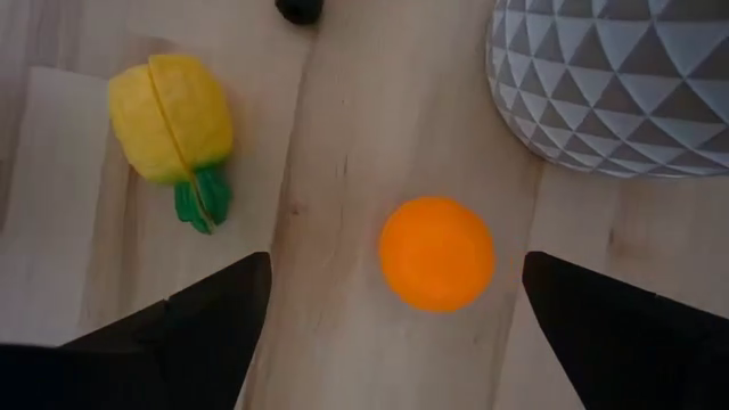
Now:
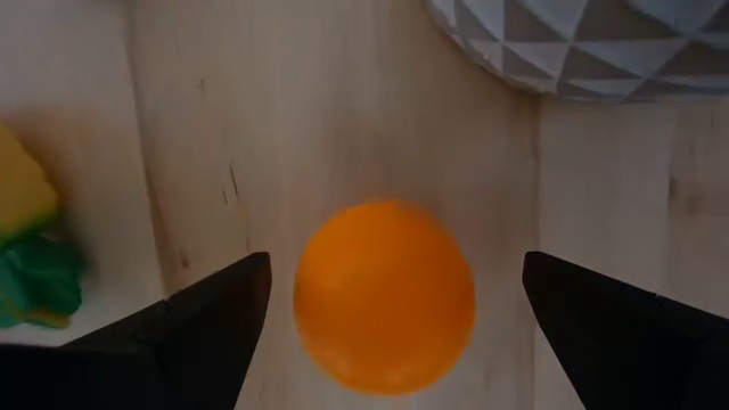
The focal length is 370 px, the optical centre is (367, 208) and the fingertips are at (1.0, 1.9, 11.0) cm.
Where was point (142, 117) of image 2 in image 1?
[299, 111]
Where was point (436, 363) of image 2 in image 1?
[468, 293]
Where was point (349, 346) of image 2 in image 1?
[419, 270]
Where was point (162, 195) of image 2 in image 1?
[294, 165]
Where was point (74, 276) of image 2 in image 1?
[227, 201]
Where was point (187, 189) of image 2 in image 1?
[313, 164]
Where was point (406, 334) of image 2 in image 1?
[454, 270]
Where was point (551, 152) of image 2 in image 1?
[544, 195]
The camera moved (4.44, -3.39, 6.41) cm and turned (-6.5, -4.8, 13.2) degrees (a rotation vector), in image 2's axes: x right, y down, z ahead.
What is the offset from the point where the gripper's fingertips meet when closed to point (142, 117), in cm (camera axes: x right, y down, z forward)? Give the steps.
Match in image 1: (299, 111)
Lens distortion: small
Without the rotation = (299, 111) rotated by (6.5, 4.8, -13.2) degrees = (303, 82)
Parallax in x = 303 − 142 = 161 px
Pixels from centre = 303 − 367 = -64 px
Depth = (focal length × move right − pixels from centre × move ahead) / parallax = (370 × 4.44 − (-64) × 6.41) / 161 = (1642.8 − (-410.24)) / 161 = 2053.04 / 161 = 12.8 cm
Right of the camera = (x − centre x) × depth / focal length = (142 − 367) × 12.8 / 370 = -7.8 cm
Down from the camera = (y − centre y) × depth / focal length = (117 − 208) × 12.8 / 370 = -3.1 cm
From the fingertips = (right, down, depth) − fingertips = (-7.8, -3.1, 12.8) − (1.0, 1.9, 11.0) = (-8.8, -5.0, 1.8) cm
Between the fingers? no
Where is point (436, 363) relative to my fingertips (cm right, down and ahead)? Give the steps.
Match in image 1: (468, 293)
Lens distortion: small
Without the rotation = (468, 293) rotated by (6.5, 4.8, -13.2) degrees = (512, 223)
Parallax in y = 223 − 363 = -140 px
Pixels from centre = 223 − 208 = 15 px
Depth = (focal length × move down − pixels from centre × move ahead) / parallax = (370 × (-3.39) − 15 × 6.41) / (-140) = (-1254.3 − 96.15) / (-140) = -1350.45 / (-140) = 9.6 cm
Right of the camera = (x − centre x) × depth / focal length = (436 − 367) × 9.6 / 370 = 1.8 cm
Down from the camera = (y − centre y) × depth / focal length = (363 − 208) × 9.6 / 370 = 4.0 cm
From the fingertips = (right, down, depth) − fingertips = (1.8, 4.0, 9.6) − (1.0, 1.9, 11.0) = (0.8, 2.1, -1.4) cm
Between the fingers? maybe
